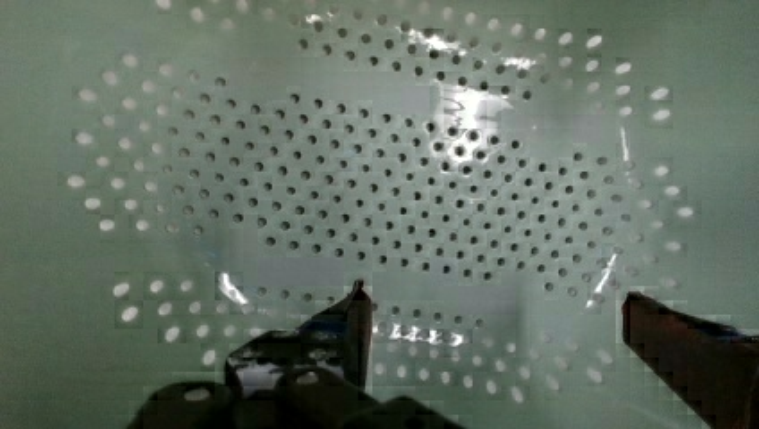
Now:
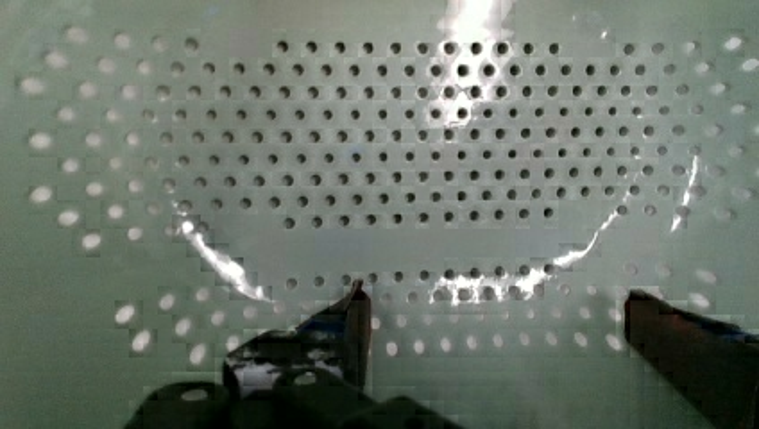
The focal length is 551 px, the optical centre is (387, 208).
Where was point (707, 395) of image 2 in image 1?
on the gripper
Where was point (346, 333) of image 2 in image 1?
on the gripper
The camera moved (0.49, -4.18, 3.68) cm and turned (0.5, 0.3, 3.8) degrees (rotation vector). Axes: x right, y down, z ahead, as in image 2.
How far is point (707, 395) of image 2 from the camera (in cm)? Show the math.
Match in image 1: it moves with the camera, so can't triangulate
Estimated depth ≈ 13.0 cm
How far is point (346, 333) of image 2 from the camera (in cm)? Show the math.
Match in image 1: it moves with the camera, so can't triangulate
Estimated depth ≈ 12.6 cm
